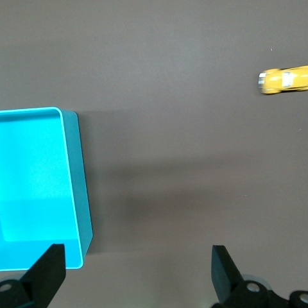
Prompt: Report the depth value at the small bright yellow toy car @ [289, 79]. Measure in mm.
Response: 496

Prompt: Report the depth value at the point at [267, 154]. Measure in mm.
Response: 536

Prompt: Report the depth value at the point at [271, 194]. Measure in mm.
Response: 553

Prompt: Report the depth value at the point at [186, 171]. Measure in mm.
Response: 552

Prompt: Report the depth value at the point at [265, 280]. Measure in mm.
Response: 596

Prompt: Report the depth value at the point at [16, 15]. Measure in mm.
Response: 505

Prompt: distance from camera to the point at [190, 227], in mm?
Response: 577

